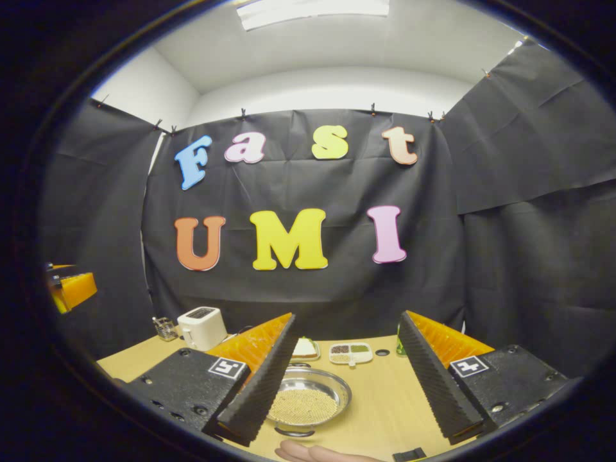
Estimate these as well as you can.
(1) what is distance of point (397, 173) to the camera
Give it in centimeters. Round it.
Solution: 97 centimeters or so.
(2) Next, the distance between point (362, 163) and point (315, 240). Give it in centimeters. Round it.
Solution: Roughly 51 centimeters.
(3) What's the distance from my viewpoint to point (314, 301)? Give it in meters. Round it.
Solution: Close to 0.93 meters.
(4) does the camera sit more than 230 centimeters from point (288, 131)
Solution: no
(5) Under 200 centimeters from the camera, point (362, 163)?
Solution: yes
